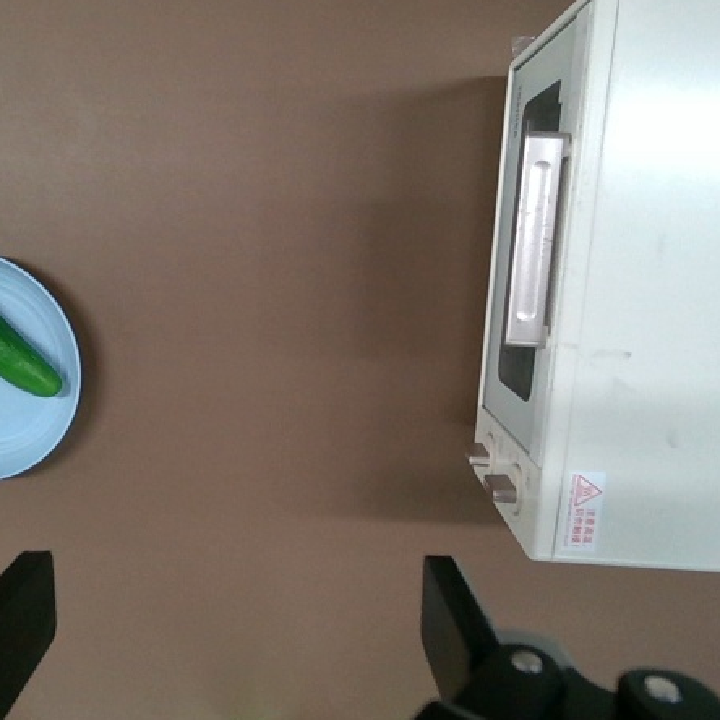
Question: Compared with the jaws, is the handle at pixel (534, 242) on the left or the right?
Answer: Right

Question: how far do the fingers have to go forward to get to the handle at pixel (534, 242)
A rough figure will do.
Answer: 0.25 metres

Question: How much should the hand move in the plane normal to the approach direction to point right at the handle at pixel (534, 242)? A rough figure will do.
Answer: Right by 0.16 metres and up by 0.08 metres

